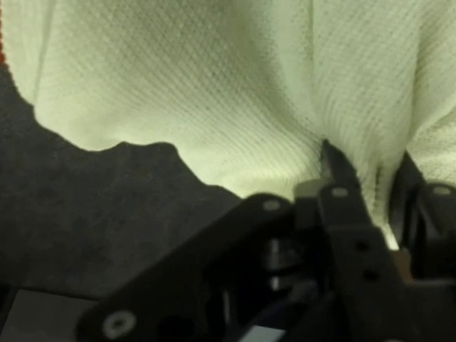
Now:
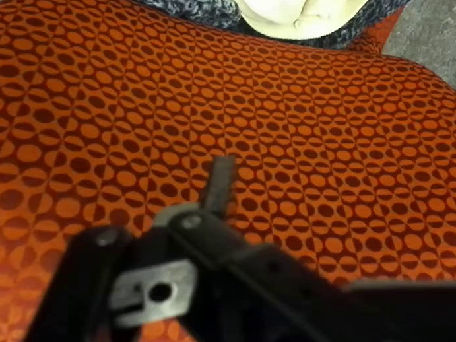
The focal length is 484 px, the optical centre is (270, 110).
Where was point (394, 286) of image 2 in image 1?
on the gripper
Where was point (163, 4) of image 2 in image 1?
out of view
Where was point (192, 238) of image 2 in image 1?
on the gripper
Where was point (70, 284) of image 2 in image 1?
on the gripper
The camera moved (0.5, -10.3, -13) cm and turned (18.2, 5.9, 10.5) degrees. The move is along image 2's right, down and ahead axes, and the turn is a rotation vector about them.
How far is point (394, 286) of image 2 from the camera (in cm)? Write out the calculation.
In image 1: it moves with the camera, so can't triangulate
Depth ≈ 9.4 cm
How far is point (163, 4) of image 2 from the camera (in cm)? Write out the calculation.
In image 1: out of view, so can't triangulate
Depth ≈ 46.8 cm
